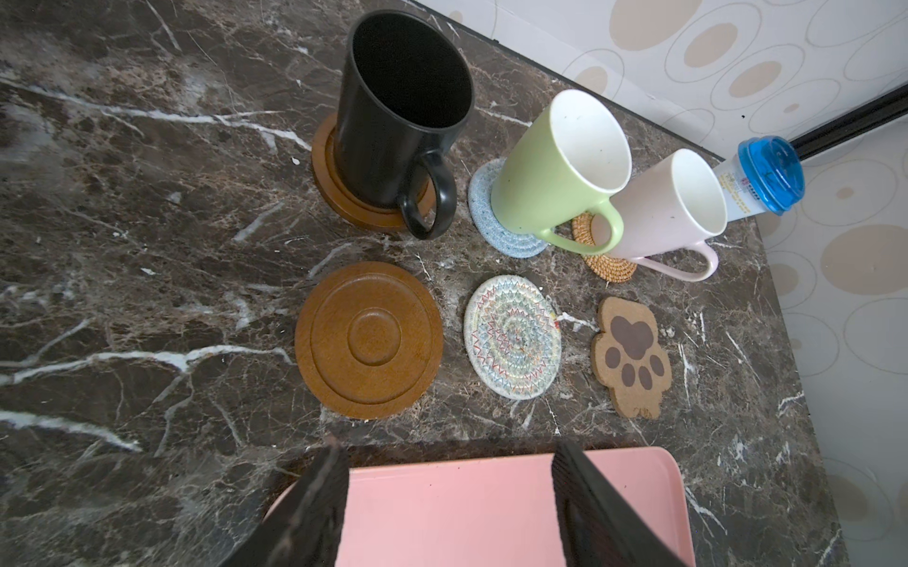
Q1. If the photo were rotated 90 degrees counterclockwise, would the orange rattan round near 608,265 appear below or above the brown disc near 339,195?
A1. above

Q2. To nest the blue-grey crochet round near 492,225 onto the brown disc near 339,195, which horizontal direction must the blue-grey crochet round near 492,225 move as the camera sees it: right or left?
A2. left

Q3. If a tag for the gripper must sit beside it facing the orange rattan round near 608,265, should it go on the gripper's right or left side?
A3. right

